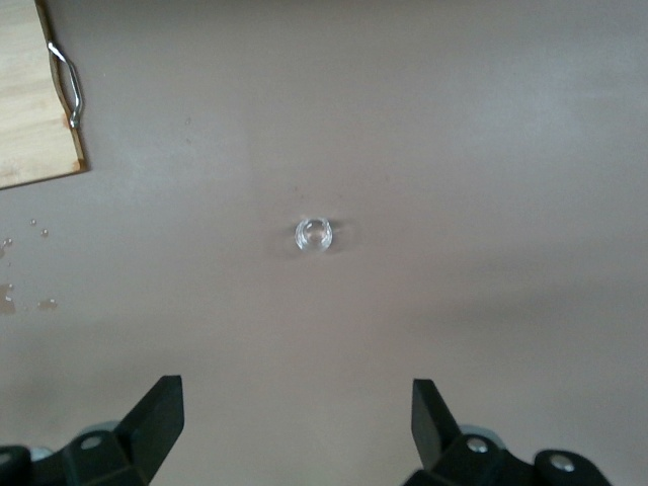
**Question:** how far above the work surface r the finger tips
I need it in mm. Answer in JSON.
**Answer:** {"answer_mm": 419}

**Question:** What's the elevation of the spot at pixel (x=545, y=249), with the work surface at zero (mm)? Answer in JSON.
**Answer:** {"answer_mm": 0}

